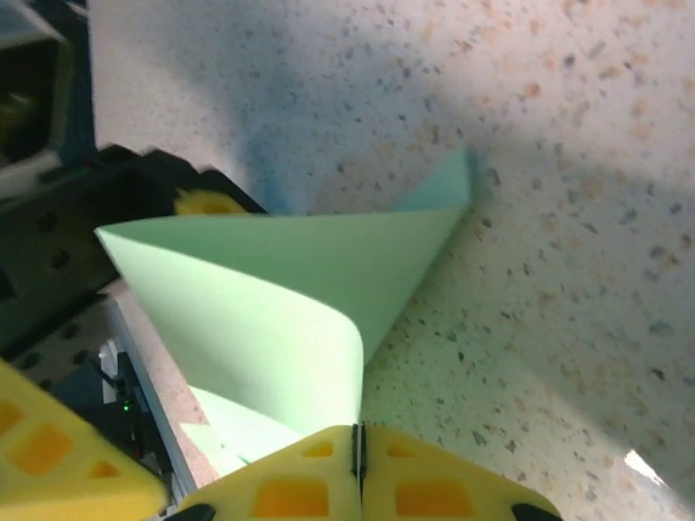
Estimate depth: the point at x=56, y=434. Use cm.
roughly 11.0cm
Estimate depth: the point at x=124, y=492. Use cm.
roughly 10.9cm
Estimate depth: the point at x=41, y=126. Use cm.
roughly 13.9cm
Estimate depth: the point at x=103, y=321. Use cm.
roughly 18.6cm
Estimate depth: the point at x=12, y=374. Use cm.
roughly 11.5cm
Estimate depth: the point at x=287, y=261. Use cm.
roughly 10.0cm
